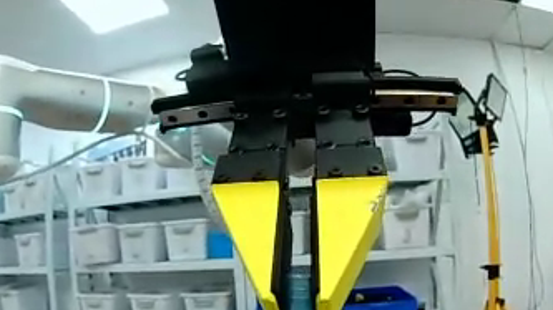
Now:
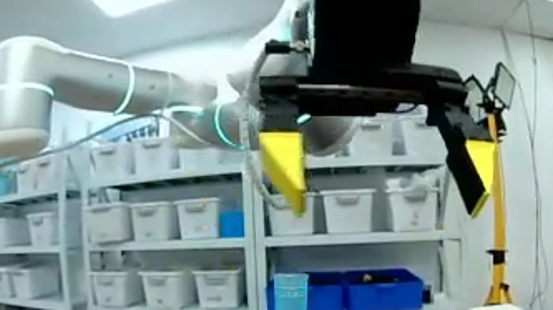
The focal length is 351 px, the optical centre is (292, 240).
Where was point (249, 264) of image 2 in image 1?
[239, 286]
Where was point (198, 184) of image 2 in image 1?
[185, 205]
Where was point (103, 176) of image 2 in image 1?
[90, 196]
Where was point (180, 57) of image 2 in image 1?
[165, 73]
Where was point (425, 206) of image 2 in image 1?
[418, 223]
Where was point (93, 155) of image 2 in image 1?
[80, 174]
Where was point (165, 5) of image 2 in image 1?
[152, 21]
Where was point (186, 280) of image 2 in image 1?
[175, 303]
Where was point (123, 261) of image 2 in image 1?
[112, 283]
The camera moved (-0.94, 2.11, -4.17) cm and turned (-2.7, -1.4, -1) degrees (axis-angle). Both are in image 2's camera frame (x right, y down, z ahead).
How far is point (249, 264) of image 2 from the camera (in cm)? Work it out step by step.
In image 1: (239, 286)
Lens distortion: small
Corrected for the turn = (239, 286) rotated by (2.7, 1.4, 1) degrees = (247, 268)
Parallax in y = 268 - 264 = 4 px, too small to triangulate
Depth by eye: about 191.7 cm
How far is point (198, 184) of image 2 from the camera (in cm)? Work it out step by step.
In image 1: (185, 205)
Lens distortion: small
Corrected for the turn = (185, 205) rotated by (2.7, 1.4, 1) degrees = (194, 187)
Parallax in x = 194 - 198 = -4 px, too small to triangulate
Depth by eye: about 242.5 cm
